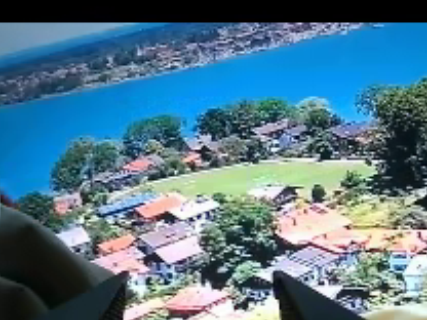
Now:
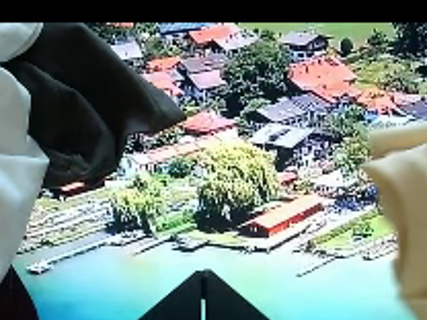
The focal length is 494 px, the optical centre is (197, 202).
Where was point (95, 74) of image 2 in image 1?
[41, 266]
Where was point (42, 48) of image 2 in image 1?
out of view
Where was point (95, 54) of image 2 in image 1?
[40, 247]
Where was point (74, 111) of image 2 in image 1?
[22, 305]
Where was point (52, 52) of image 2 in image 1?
[0, 250]
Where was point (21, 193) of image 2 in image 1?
out of view
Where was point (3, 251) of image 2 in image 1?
out of view
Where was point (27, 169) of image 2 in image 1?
out of view
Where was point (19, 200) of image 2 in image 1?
out of view
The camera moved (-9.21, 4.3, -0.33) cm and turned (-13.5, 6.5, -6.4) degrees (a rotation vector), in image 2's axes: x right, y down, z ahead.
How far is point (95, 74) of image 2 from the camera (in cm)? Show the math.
In image 1: (41, 266)
Lens distortion: small
Without the rotation = (41, 266) rotated by (13.5, -6.5, 6.4) degrees = (-24, 127)
Disparity in x = -24 − 95 = -119 px
Pixels from centre = -24 − 197 = -221 px
Depth = (focal length × move right − pixels from centre × move ahead) / disparity = (494 × (-9.21) − (-221) × (-0.33)) / (-119) = (-4549.74 − 72.93) / (-119) = -4622.67 / (-119) = 38.8 cm
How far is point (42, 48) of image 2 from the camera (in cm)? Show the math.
In image 1: out of view, so can't triangulate
Estimated depth ≈ 38.5 cm
